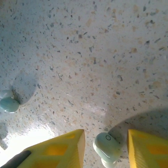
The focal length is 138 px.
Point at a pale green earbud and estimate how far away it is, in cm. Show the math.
Pixel: (108, 150)
Opposite edges: (98, 155), (119, 143)
Size in the image = sqrt((119 - 98)**2 + (155 - 143)**2) = 24 px
True size ~ 1.7 cm
Distance from the camera = focal length * true size / size in the image = 138 * 1.7 / 24 = 9.8 cm
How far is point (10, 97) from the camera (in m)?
0.151
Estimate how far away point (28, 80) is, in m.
0.137
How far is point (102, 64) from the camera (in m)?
0.095
